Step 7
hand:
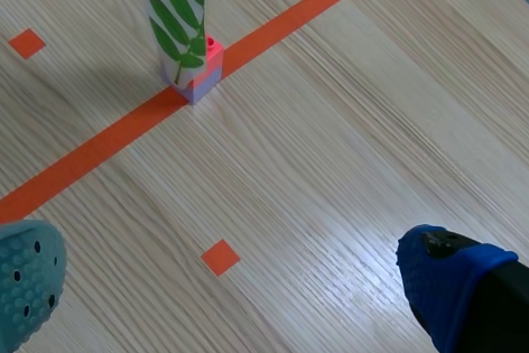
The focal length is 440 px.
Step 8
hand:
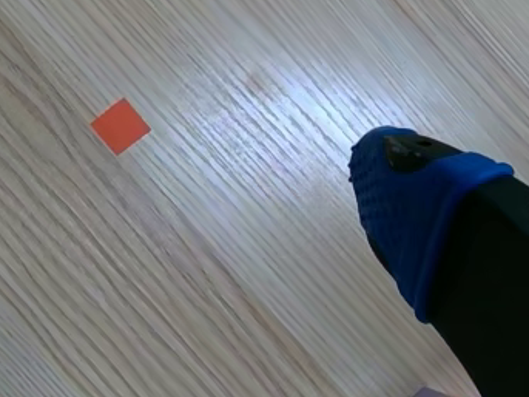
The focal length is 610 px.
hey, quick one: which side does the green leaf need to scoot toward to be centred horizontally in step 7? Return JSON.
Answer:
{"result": "right"}
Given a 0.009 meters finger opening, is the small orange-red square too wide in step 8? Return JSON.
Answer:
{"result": true}
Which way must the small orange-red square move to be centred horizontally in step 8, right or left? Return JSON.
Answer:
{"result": "right"}
